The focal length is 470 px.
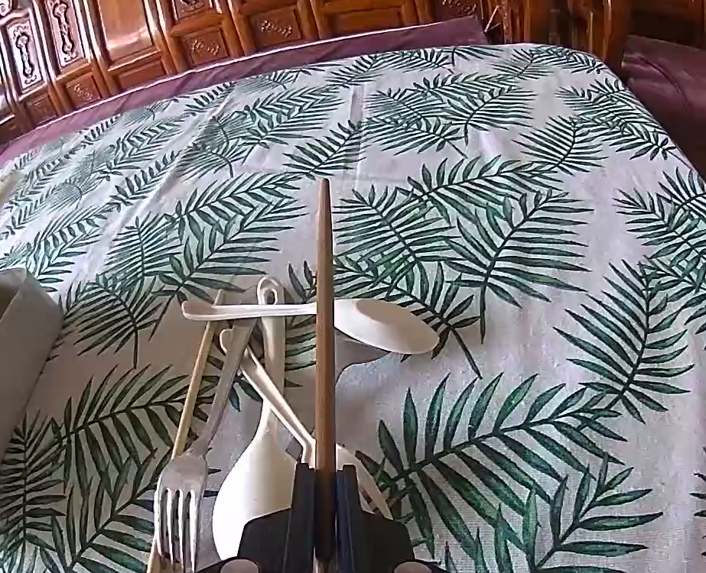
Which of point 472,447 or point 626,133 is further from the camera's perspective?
point 626,133

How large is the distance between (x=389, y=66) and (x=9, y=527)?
2.023 feet

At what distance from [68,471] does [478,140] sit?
1.309ft

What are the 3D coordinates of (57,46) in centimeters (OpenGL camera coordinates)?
(-97.3, 88.1, -123.6)

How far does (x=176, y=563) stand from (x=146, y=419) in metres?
0.091

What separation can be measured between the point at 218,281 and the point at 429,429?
0.594ft

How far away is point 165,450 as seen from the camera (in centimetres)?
22.7

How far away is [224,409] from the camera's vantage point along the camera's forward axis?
240mm

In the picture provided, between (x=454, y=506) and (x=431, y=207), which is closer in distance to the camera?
(x=454, y=506)

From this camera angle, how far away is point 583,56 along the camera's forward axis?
20.91 inches

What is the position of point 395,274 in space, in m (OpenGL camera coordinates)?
(0.026, 0.007, -0.288)

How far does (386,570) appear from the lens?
3.03 inches

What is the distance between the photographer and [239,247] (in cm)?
34.1

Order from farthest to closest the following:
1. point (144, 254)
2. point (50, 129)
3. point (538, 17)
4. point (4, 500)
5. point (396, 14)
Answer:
point (50, 129), point (396, 14), point (538, 17), point (144, 254), point (4, 500)

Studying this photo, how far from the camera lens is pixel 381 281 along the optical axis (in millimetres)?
287

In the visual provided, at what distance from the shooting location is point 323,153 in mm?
418

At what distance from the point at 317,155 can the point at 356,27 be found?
92.5 centimetres

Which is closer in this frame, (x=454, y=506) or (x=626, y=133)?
(x=454, y=506)

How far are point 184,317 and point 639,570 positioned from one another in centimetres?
29.6

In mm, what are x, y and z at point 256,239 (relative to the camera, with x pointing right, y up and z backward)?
(-70, 36, -342)

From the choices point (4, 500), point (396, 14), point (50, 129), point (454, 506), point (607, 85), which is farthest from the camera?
point (50, 129)

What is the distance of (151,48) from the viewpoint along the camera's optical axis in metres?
1.228

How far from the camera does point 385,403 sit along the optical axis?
226 mm
